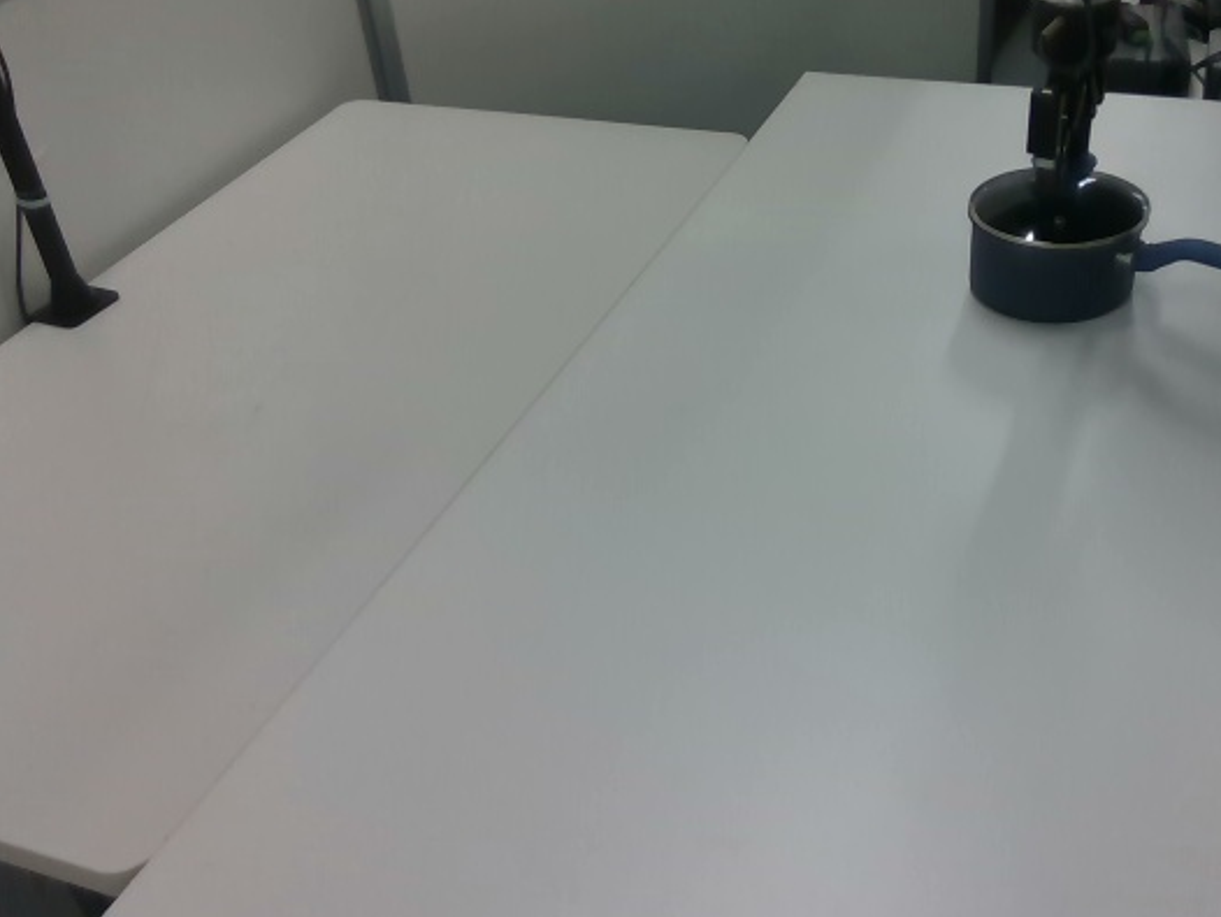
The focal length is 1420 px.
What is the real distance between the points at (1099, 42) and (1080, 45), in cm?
1.7
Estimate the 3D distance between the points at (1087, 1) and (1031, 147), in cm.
13.2
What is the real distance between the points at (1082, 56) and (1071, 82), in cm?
2.6
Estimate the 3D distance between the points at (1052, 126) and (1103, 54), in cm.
7.7
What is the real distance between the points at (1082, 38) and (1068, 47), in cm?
1.4
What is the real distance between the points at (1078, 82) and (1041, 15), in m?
0.074
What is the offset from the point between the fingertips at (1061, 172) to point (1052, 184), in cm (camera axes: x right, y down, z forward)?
-1.9, 2.0, -4.5
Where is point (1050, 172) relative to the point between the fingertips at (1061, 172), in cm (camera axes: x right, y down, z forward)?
-2.3, 1.0, -5.1
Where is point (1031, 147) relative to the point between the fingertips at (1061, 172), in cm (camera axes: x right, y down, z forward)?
-4.5, -0.8, -7.5
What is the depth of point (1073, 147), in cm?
137.1
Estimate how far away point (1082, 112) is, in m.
1.348
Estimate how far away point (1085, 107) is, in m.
1.335
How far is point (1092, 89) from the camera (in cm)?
130.1
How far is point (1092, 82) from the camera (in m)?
1.292
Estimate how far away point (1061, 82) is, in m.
1.260
